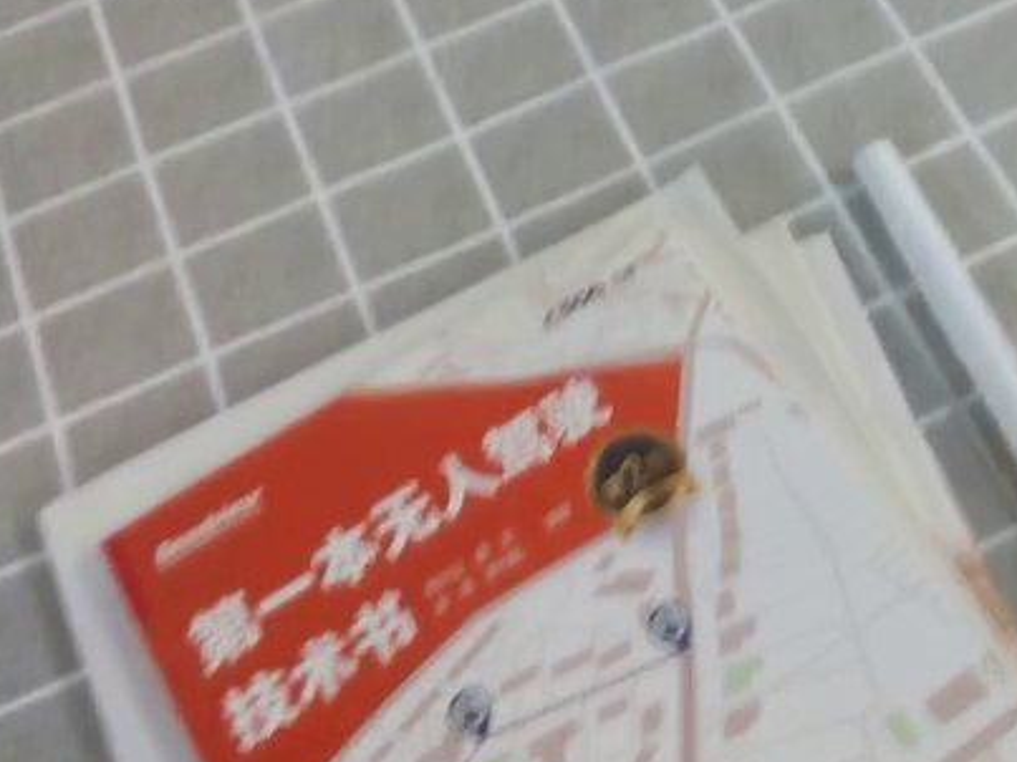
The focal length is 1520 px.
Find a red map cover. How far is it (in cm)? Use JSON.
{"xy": [293, 586], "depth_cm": 38.9}
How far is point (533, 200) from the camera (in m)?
0.478
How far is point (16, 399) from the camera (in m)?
0.465
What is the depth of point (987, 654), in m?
0.363
